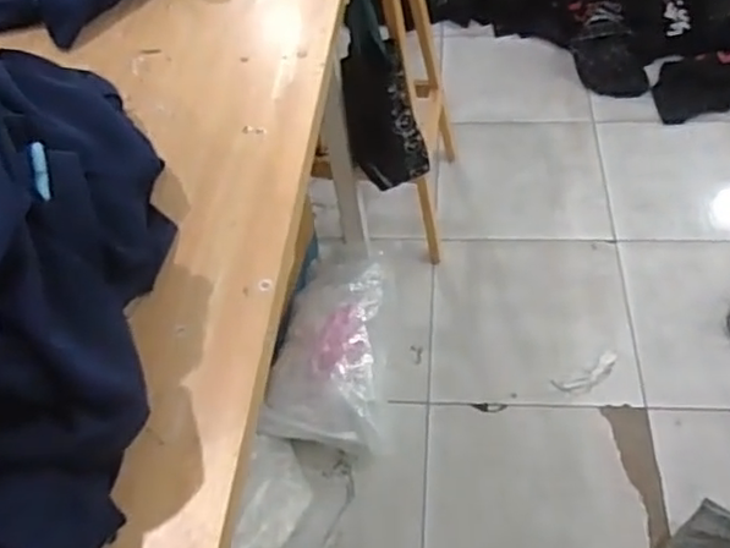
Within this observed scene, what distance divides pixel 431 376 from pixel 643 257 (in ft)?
1.771

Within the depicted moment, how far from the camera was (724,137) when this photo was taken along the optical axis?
5.568 feet

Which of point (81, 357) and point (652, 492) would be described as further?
point (652, 492)

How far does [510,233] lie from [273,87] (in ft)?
3.267

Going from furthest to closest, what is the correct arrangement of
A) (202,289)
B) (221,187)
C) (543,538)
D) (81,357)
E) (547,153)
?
(547,153) > (543,538) > (221,187) > (202,289) > (81,357)

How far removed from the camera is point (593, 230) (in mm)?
1628

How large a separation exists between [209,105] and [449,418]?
32.73 inches

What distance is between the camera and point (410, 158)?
4.098 feet

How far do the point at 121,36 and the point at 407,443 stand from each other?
84.2 cm

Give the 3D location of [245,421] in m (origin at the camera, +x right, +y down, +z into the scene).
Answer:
(-0.084, 0.103, 0.553)

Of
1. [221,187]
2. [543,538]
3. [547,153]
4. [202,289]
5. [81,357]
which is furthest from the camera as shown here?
[547,153]

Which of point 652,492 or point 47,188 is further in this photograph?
point 652,492

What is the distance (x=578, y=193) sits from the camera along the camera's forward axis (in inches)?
65.98

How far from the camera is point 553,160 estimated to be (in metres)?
1.711

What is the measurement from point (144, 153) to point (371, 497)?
2.781 ft

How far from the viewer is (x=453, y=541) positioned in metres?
1.280

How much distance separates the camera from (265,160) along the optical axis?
71.6cm

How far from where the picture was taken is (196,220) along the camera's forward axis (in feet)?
2.204

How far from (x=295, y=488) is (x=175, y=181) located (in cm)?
74.8

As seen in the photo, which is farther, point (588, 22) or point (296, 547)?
point (588, 22)

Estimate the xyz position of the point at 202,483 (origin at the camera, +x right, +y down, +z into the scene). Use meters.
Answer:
(-0.108, 0.138, 0.526)

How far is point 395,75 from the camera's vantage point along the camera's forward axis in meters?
1.159

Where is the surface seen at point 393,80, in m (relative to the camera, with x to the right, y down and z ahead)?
(0.046, -0.311, 1.149)
